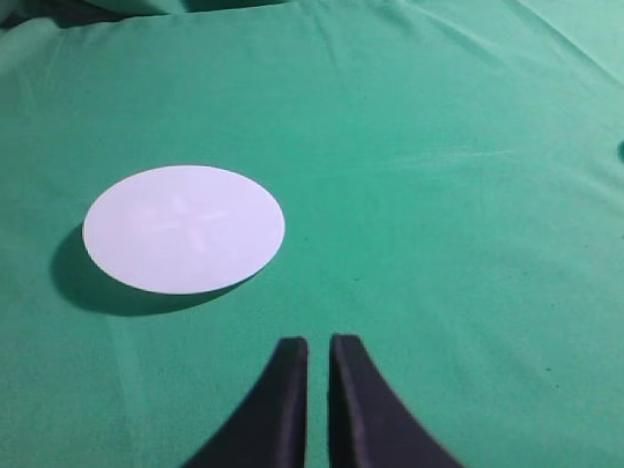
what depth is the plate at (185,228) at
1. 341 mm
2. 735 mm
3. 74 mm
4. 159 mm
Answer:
1
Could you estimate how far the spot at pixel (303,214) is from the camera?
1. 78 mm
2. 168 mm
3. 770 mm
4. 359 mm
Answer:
4
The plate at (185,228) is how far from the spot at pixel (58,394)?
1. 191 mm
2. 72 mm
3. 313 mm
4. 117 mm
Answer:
4
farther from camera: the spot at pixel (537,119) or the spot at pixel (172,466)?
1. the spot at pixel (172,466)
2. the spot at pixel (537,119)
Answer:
2
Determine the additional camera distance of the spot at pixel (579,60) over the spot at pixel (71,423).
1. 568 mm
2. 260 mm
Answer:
2
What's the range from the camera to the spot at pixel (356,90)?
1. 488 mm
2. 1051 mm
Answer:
1
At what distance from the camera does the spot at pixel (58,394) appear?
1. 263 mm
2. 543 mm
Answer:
1
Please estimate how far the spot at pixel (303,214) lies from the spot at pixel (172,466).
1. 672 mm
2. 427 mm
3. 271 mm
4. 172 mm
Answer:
4
